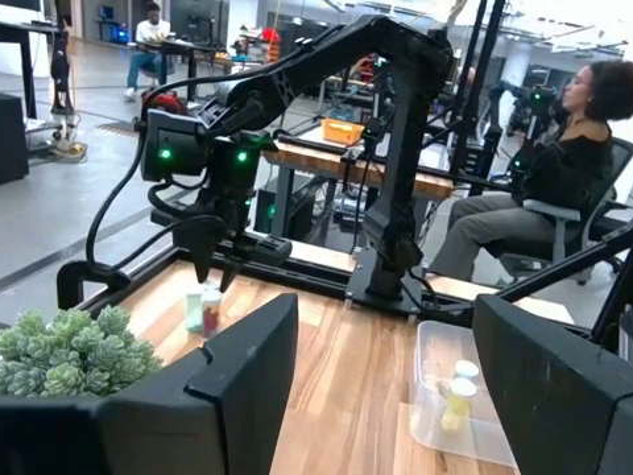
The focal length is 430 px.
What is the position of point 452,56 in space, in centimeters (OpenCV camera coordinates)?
(17.1, -22.7, 52.0)

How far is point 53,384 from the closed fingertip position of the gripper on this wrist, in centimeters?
28.8

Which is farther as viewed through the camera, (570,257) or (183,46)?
(183,46)

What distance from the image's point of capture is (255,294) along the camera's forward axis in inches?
26.92

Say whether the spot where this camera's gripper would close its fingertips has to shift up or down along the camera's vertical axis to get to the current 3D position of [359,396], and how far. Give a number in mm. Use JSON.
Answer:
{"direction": "down", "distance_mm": 171}

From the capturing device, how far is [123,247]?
249.3cm

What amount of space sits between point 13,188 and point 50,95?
1.464 metres

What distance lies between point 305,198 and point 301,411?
1.817 meters

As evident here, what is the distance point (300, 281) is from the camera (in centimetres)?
72.2

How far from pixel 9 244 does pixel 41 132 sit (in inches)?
70.63

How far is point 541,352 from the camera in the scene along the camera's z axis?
73 millimetres

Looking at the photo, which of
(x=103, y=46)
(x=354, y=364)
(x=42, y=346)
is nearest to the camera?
(x=42, y=346)

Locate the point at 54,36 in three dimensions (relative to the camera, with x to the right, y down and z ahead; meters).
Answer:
(-2.101, -1.624, 3.635)

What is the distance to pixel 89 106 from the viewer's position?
17.255 feet

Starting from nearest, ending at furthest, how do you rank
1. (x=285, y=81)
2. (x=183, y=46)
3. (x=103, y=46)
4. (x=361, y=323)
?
(x=285, y=81) < (x=361, y=323) < (x=183, y=46) < (x=103, y=46)

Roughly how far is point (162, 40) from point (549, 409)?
219.31 inches

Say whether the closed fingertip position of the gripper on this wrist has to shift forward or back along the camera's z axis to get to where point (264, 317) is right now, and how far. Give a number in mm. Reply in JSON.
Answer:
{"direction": "back", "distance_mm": 19}

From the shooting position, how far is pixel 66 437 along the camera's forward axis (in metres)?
0.036

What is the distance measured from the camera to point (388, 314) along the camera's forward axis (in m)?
0.684

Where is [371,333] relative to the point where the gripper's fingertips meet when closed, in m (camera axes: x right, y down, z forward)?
(0.063, 0.123, 0.525)

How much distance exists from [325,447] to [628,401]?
1.406ft

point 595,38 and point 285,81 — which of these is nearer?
point 285,81

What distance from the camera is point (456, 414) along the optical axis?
1.466 feet

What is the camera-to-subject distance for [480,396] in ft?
1.734

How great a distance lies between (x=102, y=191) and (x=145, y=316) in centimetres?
293.8

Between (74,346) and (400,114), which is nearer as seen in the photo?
(74,346)

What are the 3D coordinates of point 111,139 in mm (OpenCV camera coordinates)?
(-2024, -977, 4433)
